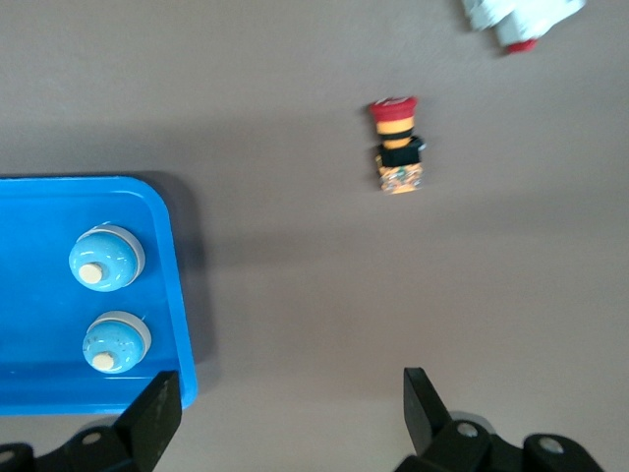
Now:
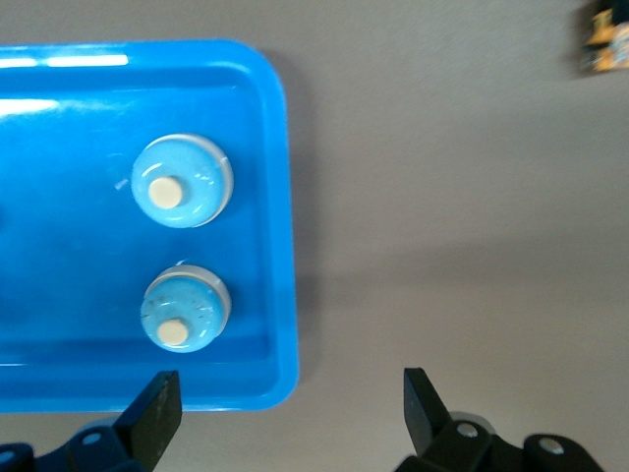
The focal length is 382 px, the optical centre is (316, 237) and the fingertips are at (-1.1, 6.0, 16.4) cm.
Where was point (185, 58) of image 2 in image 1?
[97, 188]
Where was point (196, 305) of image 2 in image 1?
[120, 342]
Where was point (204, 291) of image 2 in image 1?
[127, 331]
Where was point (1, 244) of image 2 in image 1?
out of view
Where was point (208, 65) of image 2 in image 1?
[113, 192]
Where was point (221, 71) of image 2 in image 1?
[123, 194]
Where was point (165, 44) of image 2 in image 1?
[82, 180]
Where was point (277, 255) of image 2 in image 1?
[173, 308]
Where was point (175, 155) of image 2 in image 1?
[98, 246]
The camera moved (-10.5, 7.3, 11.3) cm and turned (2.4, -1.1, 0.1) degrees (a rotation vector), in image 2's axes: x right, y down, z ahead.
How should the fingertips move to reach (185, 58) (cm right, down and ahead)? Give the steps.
Match in image 1: (97, 188)
Lens distortion: small
With the camera's turn undone = (97, 188) rotated by (-2.4, 1.1, -0.1) degrees = (108, 205)
Parallax in y = 205 - 58 = 147 px
Pixels from centre = 205 - 237 = -32 px
Depth = (focal length * move down - pixels from centre * move ahead) / parallax = (382 * 7.3 - (-32) * 11.3) / 147 = (2788.6 - (-361.6)) / 147 = 3150.2 / 147 = 21.4 cm
Right of the camera ~ -7.5 cm
Down from the camera ~ -10.1 cm
From the fingertips = (right, down, depth) - fingertips = (-7.5, -10.1, 21.4) - (-1.1, 6.0, 16.4) = (-6.4, -16.1, 5.0) cm
Between the fingers? no
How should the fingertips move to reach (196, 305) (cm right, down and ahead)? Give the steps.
Match in image 1: (120, 342)
Lens distortion: small
With the camera's turn undone = (120, 342) rotated by (-2.4, 1.1, -0.1) degrees = (127, 359)
Parallax in x = 127 - 196 = -69 px
Pixels from centre = 127 - 316 = -189 px
Depth = (focal length * move right - pixels from centre * move ahead) / parallax = (382 * (-10.5) - (-189) * 11.3) / (-69) = (-4011 - (-2135.7)) / (-69) = -1875.3 / (-69) = 27.2 cm
Right of the camera = (x - centre x) * depth / focal length = (196 - 316) * 27.2 / 382 = -8.5 cm
Down from the camera = (y - centre y) * depth / focal length = (305 - 237) * 27.2 / 382 = 4.8 cm
From the fingertips = (right, down, depth) - fingertips = (-8.5, 4.8, 27.2) - (-1.1, 6.0, 16.4) = (-7.4, -1.2, 10.8) cm
Between the fingers? no
